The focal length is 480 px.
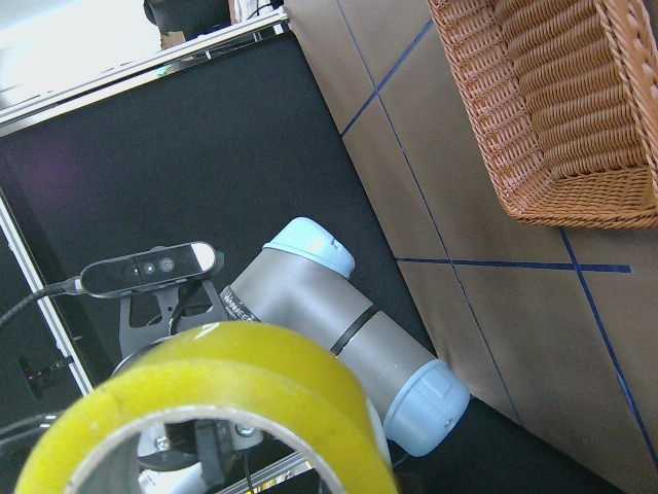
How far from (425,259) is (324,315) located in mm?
765

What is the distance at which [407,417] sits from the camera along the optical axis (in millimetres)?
422

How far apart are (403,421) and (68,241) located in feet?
3.884

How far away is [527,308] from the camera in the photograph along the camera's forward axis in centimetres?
79.2

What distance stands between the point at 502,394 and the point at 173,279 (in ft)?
3.106

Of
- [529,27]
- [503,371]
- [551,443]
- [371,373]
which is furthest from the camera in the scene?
[503,371]

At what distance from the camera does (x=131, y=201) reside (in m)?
1.322

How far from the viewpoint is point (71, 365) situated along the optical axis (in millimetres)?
1229

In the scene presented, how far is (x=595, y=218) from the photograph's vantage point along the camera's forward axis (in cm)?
46.1

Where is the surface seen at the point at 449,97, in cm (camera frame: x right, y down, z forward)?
(18.6, -23.1, 74.1)

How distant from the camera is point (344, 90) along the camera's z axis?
118.3cm

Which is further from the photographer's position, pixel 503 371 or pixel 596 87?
pixel 503 371

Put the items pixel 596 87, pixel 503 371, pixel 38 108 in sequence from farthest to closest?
pixel 38 108 → pixel 503 371 → pixel 596 87

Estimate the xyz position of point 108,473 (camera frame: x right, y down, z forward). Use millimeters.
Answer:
(-55, 57, 118)

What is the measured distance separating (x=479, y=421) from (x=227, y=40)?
1.189 metres

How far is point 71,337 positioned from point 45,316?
0.269 feet

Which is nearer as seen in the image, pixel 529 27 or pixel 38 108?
pixel 529 27

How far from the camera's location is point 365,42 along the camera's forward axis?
3.120 feet

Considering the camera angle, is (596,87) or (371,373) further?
(596,87)

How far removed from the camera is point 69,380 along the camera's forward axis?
1.240 metres

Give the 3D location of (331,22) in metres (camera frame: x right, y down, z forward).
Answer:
(0.003, -0.502, 1.069)

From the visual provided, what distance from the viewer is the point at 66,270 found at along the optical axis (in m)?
1.295

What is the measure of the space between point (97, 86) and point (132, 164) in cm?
21.7
